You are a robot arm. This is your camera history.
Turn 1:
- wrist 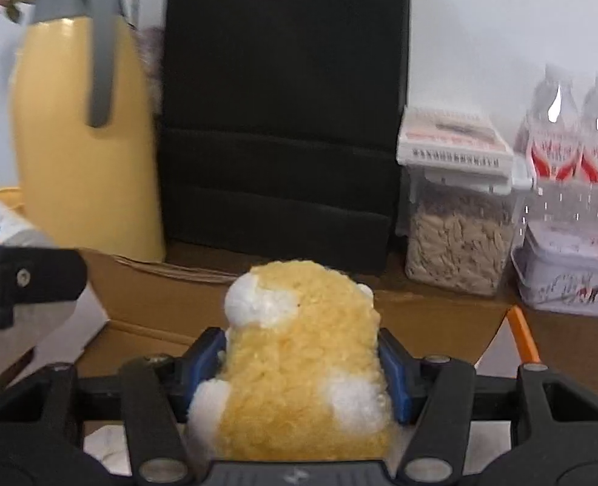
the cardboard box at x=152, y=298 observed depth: 32.5 cm.
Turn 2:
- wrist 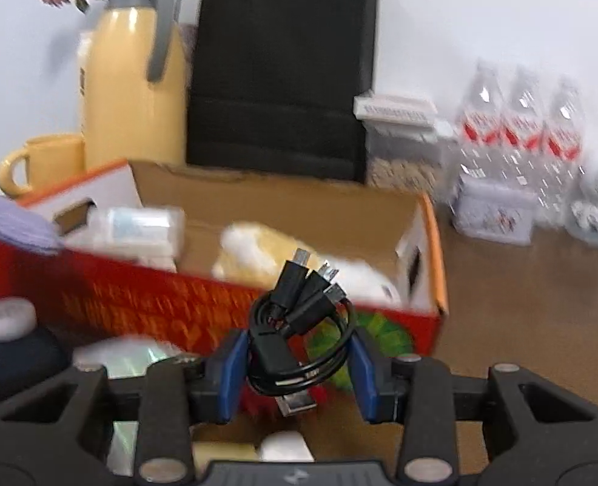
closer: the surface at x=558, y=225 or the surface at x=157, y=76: The surface at x=157, y=76.
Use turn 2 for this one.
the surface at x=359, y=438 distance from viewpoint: 23.0 cm.
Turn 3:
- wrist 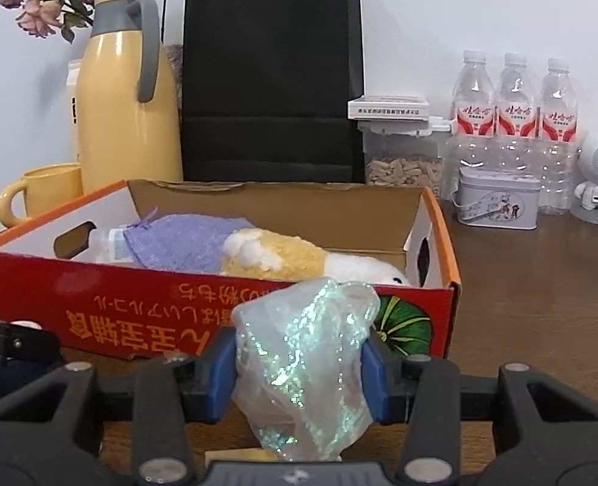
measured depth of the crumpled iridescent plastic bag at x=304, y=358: 12.3 cm.
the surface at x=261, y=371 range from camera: 12.1 cm.
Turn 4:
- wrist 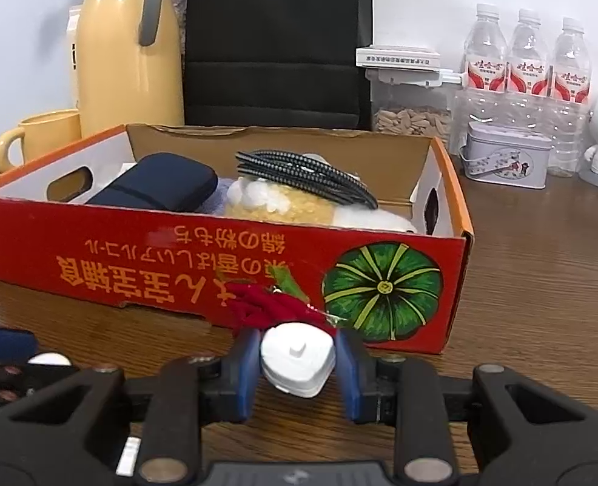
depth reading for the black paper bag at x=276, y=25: 54.1 cm.
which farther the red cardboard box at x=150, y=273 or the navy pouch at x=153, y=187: The navy pouch.
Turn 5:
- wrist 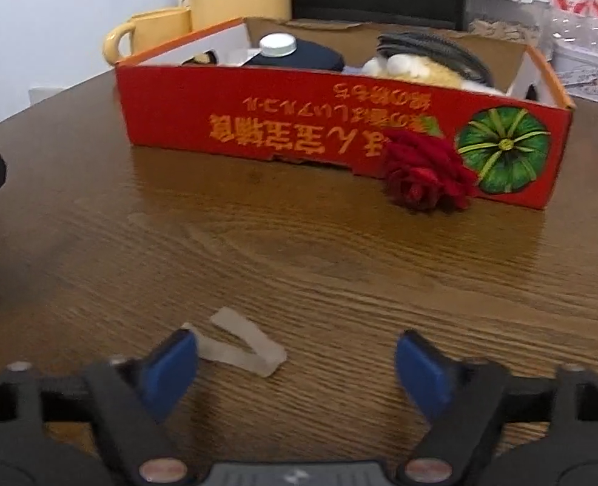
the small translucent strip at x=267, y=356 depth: 17.6 cm.
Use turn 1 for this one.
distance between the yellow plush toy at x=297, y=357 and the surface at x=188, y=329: 24.2 cm.
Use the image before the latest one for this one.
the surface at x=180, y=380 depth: 8.6 cm.
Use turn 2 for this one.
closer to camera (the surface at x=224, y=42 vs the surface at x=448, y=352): The surface at x=448, y=352.
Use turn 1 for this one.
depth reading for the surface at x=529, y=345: 22.8 cm.
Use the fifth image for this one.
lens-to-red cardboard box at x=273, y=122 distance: 29.4 cm.
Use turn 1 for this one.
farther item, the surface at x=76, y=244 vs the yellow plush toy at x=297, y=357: The surface at x=76, y=244.
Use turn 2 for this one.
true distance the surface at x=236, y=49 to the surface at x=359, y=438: 53.4 cm.
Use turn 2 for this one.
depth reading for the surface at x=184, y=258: 41.9 cm.
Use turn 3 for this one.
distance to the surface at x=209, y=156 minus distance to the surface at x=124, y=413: 55.1 cm.
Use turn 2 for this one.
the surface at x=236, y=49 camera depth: 58.8 cm.
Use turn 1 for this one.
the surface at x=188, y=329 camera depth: 33.0 cm.
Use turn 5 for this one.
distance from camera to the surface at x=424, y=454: 6.1 cm.
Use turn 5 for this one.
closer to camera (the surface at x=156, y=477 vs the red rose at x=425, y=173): The surface at x=156, y=477.
